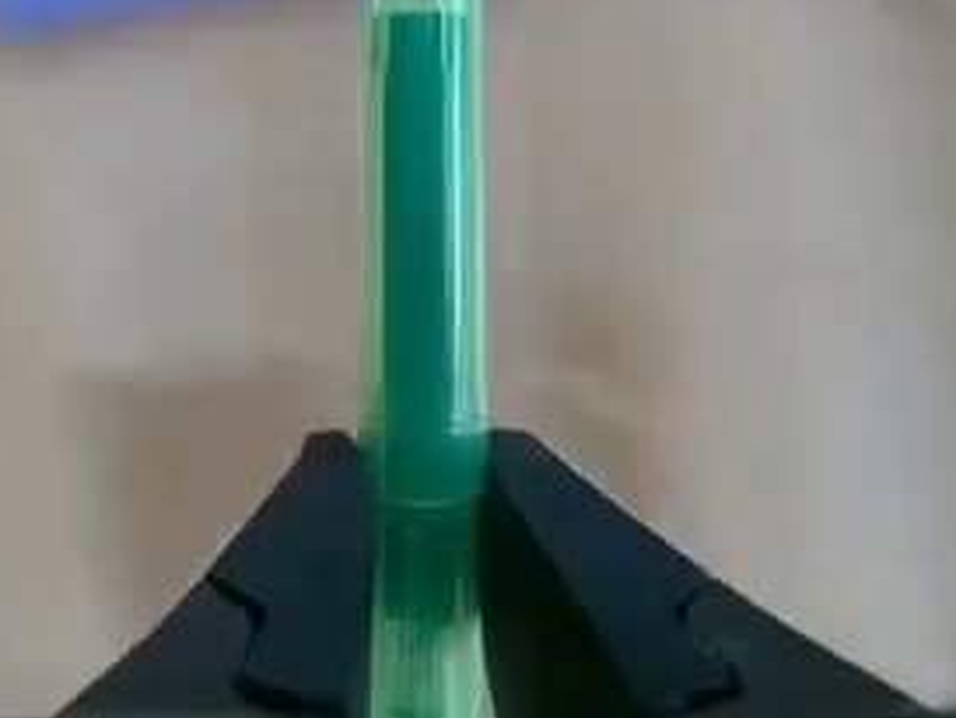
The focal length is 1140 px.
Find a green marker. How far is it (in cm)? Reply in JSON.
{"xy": [421, 229], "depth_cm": 9.6}
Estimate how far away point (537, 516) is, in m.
0.085
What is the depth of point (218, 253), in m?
0.176
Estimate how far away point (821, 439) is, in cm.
17.9
